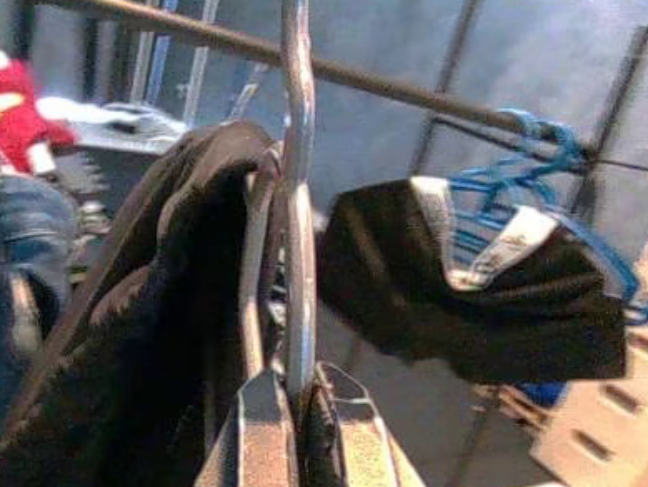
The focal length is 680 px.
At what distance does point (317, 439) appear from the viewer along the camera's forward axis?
84 millimetres

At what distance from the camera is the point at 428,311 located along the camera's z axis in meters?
0.80

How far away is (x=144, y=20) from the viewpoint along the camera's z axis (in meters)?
0.46

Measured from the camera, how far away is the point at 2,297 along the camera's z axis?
1.197 ft

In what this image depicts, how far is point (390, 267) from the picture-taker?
833 millimetres

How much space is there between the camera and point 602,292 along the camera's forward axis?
741mm

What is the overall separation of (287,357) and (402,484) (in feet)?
0.09

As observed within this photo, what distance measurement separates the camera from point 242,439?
7.7 centimetres

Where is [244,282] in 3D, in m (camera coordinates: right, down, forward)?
(-0.015, 0.007, 0.126)

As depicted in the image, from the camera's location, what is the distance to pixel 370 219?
0.85 meters

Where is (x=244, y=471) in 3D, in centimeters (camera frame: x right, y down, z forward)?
(-0.9, 2.5, 7.3)

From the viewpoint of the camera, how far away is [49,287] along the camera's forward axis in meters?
0.37

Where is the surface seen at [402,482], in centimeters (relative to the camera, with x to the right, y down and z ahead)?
(0.9, 2.7, 7.5)
